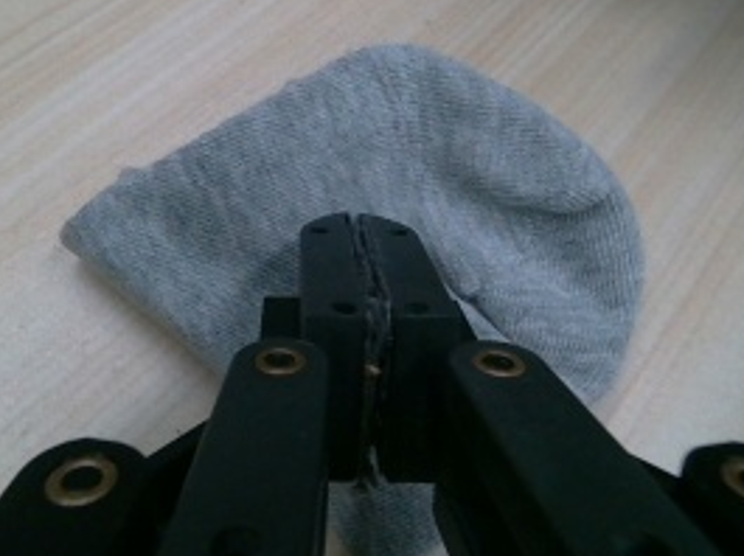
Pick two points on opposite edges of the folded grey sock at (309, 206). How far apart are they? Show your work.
Physical span ~ 8.9 cm
Opposite edges: (108, 190), (634, 234)
Apparent span = sqrt((634 - 108)**2 + (234 - 190)**2) = 528 px
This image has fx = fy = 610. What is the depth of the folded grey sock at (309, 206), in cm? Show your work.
Depth = focal length * physical span / apparent span = 610 * 8.9 / 528 = 10.3 cm
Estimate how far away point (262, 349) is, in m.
0.071
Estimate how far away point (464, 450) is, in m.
0.066
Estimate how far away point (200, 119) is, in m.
0.136
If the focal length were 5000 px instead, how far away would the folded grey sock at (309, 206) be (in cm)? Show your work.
Depth = focal length * physical span / apparent span = 5000 * 8.9 / 528 = 84.3 cm
